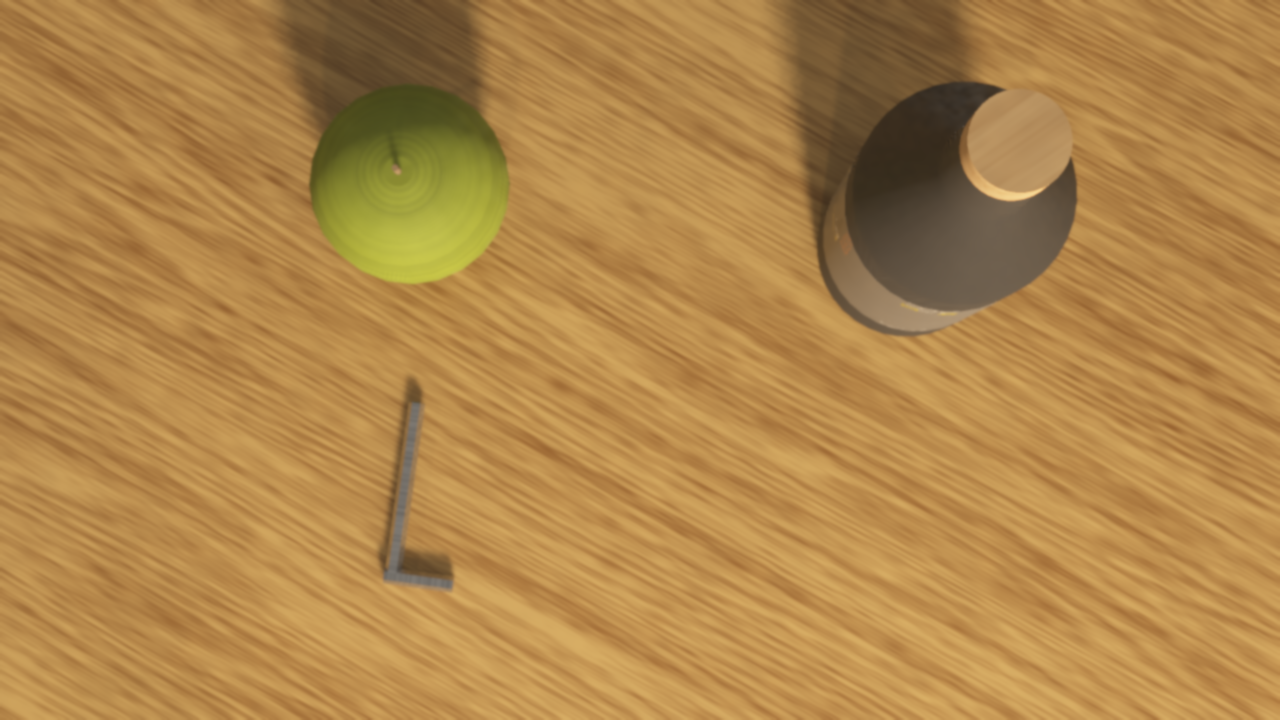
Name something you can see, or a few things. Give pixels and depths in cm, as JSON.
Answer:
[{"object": "bottle", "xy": [949, 207], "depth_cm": 67.9}]

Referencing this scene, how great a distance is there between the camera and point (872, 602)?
2.978 feet

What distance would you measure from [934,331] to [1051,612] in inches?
5.08

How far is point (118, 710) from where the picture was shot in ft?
2.986

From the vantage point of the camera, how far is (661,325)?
915 millimetres

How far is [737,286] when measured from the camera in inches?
36.03

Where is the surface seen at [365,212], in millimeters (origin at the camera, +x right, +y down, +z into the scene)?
(-108, -58, 848)

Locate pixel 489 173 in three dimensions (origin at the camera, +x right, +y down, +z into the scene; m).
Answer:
(-0.060, -0.075, 0.860)

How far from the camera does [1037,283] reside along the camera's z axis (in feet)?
2.996

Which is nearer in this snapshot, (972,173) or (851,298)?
(972,173)

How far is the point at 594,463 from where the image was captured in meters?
0.912

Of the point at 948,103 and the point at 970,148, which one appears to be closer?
the point at 970,148

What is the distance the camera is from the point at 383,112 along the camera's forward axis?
0.852m

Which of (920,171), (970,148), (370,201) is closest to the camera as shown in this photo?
(970,148)

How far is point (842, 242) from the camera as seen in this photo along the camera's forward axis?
79.4 cm

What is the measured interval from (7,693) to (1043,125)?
52.8cm

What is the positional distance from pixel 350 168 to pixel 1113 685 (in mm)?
383

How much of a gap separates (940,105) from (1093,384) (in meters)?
0.243
